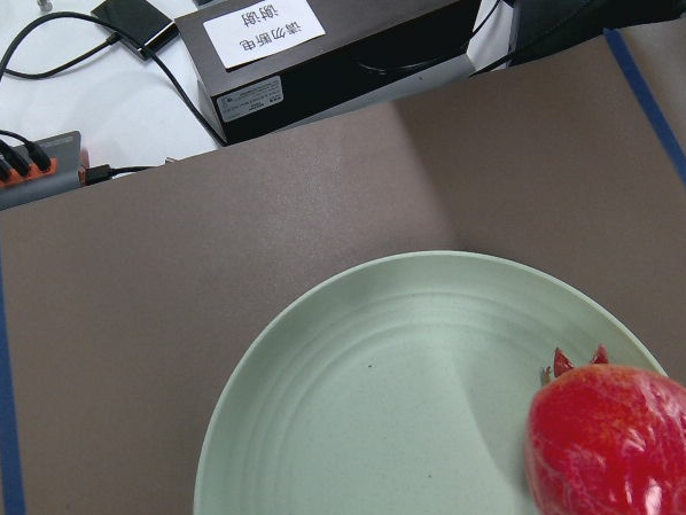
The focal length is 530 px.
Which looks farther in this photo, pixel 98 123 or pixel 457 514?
pixel 98 123

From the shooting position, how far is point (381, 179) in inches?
12.41

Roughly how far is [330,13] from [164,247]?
0.220 metres

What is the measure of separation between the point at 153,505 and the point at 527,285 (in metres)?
0.213

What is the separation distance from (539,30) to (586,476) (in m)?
0.363

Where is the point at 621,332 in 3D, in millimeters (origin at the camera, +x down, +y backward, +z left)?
(36, -253, -133)

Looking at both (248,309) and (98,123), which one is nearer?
(248,309)

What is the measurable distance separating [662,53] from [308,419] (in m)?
0.325

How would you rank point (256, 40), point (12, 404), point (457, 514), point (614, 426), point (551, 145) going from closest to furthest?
point (614, 426) → point (457, 514) → point (12, 404) → point (551, 145) → point (256, 40)

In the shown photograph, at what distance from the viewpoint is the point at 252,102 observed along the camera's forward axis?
0.393 metres

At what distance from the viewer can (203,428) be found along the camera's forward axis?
26.7cm

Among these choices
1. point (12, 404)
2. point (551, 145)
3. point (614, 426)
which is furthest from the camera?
point (551, 145)

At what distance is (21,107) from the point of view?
0.445 m

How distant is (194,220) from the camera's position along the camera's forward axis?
1.005 ft

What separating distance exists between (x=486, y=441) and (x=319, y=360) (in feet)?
0.298

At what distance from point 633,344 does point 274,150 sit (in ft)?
0.723

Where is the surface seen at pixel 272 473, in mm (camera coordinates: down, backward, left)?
(102, -250, 33)

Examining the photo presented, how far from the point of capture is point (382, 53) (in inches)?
16.06

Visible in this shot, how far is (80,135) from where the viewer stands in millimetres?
419

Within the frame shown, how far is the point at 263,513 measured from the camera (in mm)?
244

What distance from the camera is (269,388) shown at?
255 millimetres

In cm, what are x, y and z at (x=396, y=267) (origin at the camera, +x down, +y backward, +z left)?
(0.5, -26.7, -2.7)

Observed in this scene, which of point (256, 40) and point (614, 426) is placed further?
point (256, 40)
